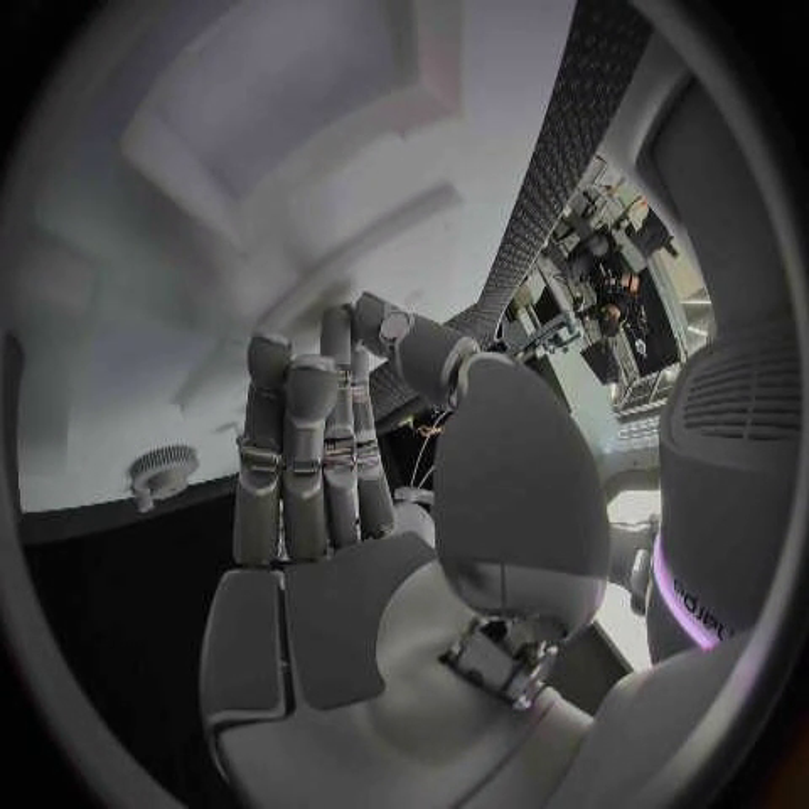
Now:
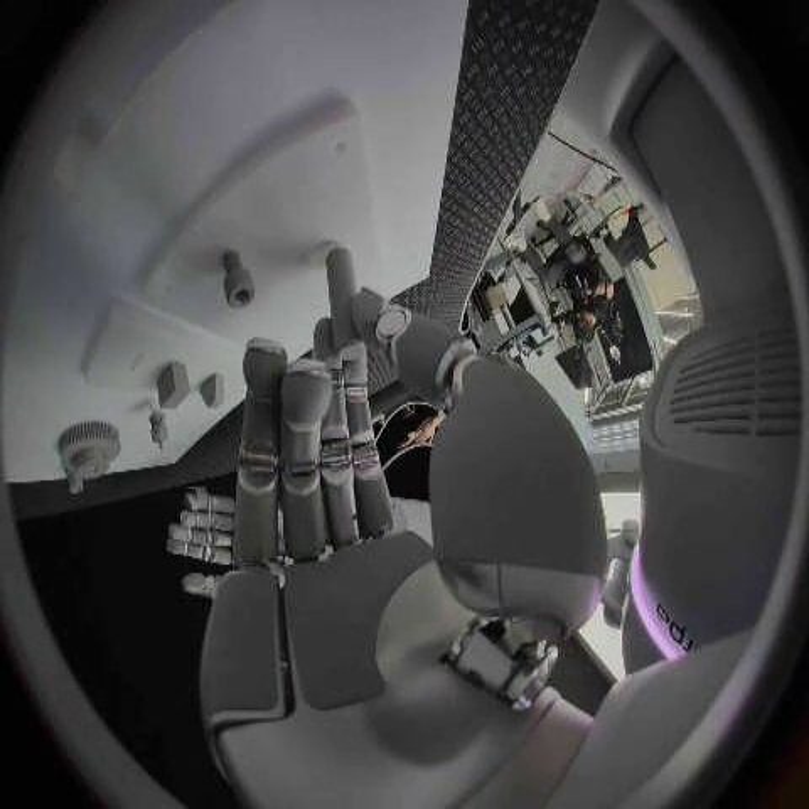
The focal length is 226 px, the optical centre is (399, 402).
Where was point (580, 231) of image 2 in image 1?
[601, 224]
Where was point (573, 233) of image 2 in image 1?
[595, 226]
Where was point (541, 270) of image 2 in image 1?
[564, 265]
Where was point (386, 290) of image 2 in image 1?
[444, 315]
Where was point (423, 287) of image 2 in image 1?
[472, 307]
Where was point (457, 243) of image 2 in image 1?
[504, 270]
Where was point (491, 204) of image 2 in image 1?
[534, 237]
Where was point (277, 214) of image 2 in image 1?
[386, 269]
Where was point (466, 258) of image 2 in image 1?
[508, 280]
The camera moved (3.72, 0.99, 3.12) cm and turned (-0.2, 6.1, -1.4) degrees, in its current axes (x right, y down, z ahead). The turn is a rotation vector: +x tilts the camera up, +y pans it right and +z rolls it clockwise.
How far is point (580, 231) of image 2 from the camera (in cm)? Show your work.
In image 1: (601, 224)
Lens distortion: too large to triangulate
Depth ≈ 152.5 cm
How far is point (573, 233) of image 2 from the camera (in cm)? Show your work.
In image 1: (595, 226)
Lens distortion: too large to triangulate
Depth ≈ 155.0 cm
